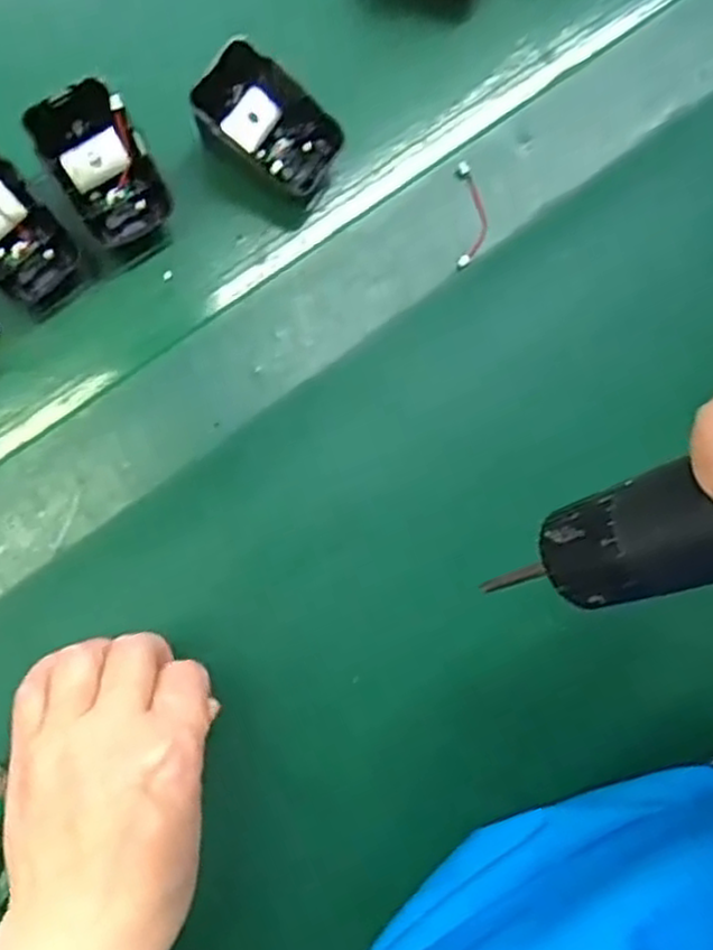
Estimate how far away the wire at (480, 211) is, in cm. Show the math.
Edges: (463, 161), (466, 268)
Actual size ≈ 5.1 cm
Size in the image = √((466 - 463)² + (268 - 161)²) = 107 px
Focal length ≈ 790 px
Depth = focal length × actual size / size in the image = 790 × 5.1 / 107 = 37.7 cm
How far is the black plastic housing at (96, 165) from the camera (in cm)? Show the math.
Edges: (57, 93), (138, 249)
Actual size ≈ 8.1 cm
Size in the image = √((138 - 57)² + (249 - 93)²) = 176 px
Depth = focal length × actual size / size in the image = 790 × 8.1 / 176 = 36.4 cm
